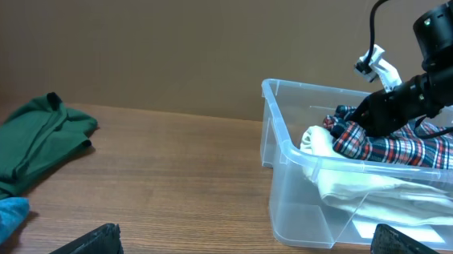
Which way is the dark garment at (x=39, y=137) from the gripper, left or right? Left
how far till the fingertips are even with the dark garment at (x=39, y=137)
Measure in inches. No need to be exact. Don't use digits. Ten inches
